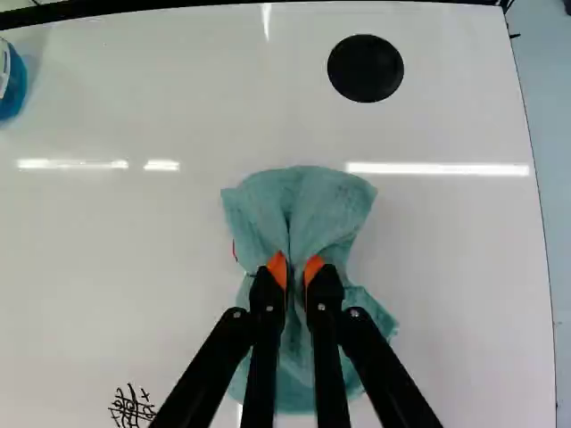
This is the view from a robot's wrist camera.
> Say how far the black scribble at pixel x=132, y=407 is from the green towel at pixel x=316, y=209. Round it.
27 cm
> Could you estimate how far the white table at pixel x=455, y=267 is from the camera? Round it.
22 cm
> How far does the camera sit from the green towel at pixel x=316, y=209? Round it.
18 cm
